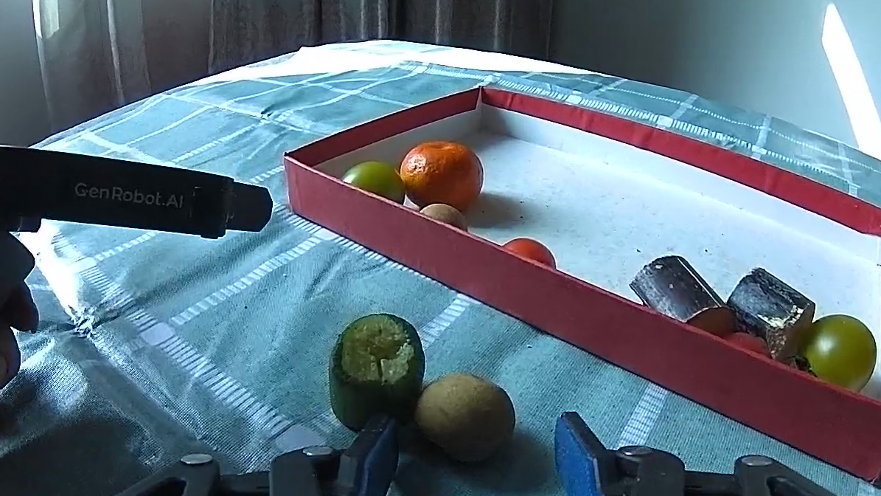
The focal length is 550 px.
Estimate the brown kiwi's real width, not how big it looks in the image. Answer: Roughly 30 millimeters
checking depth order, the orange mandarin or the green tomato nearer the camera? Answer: The green tomato
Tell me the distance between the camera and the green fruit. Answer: Roughly 266 millimeters
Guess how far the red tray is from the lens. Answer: Roughly 178 millimeters
